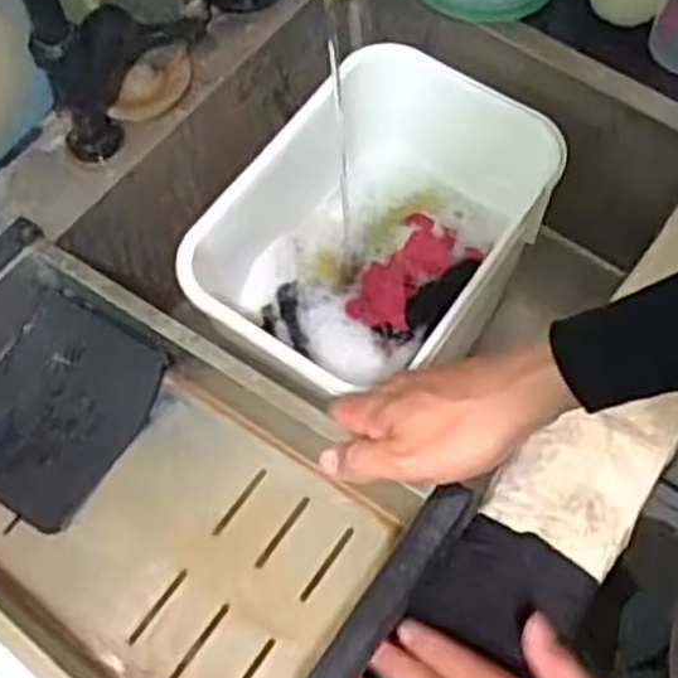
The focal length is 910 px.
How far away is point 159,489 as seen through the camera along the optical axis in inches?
22.79

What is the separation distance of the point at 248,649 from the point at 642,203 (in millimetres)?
489

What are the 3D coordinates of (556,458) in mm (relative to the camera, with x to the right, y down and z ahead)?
(137, 74, 577)

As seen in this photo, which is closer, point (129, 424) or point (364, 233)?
point (129, 424)

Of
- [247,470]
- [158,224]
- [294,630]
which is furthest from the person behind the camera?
[158,224]

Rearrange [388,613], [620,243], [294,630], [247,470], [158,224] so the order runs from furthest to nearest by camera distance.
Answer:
1. [620,243]
2. [158,224]
3. [247,470]
4. [294,630]
5. [388,613]

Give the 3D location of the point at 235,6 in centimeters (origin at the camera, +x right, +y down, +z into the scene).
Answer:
(-8.5, -27.0, 72.0)

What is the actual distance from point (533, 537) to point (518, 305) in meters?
0.478

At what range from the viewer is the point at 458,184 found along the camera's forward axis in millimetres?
791

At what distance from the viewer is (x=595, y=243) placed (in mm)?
837

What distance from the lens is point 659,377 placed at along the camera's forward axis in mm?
427

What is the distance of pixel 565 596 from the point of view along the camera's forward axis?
53.9cm

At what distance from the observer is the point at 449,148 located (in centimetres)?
75.7

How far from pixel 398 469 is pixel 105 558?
0.203m

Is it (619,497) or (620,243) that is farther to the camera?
(620,243)

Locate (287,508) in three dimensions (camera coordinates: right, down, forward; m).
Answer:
(-0.030, 0.101, 0.557)

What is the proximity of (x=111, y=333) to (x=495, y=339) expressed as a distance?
508 millimetres

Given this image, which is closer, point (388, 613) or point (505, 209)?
point (388, 613)

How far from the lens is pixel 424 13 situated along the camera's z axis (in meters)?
0.737

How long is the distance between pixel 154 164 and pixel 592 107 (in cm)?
34.8

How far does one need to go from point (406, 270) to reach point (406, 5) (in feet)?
0.737

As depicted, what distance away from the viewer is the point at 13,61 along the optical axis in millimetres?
583

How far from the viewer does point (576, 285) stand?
0.989m
